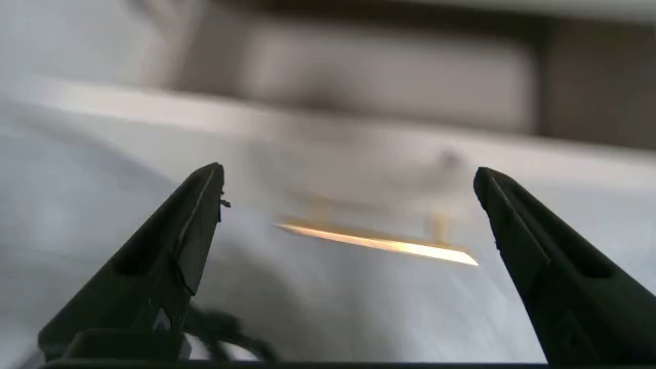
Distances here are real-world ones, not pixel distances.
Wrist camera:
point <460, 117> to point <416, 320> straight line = 20.0 cm
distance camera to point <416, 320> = 29.8 cm
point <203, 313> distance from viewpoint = 31.2 cm
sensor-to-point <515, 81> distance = 33.9 cm
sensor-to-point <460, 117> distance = 33.6 cm
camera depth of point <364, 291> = 30.9 cm
